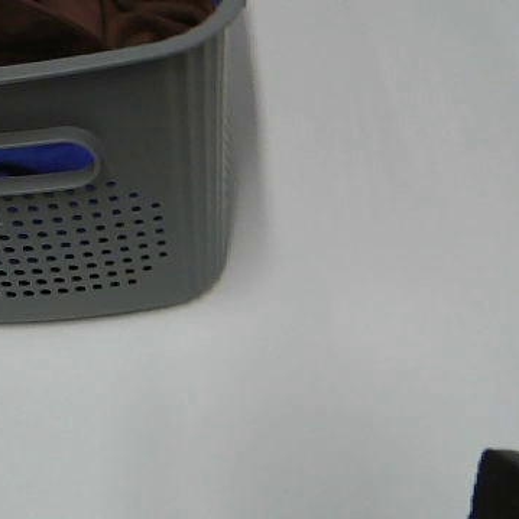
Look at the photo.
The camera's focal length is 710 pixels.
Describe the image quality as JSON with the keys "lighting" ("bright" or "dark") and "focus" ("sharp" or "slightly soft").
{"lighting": "bright", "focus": "slightly soft"}
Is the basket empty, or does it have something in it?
It has something in it
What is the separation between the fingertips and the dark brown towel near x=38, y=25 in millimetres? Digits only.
391
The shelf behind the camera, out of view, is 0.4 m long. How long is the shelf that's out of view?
0.4 m
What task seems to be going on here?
Handling cloth items, perhaps sorting laundry
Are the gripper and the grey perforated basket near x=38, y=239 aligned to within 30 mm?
No
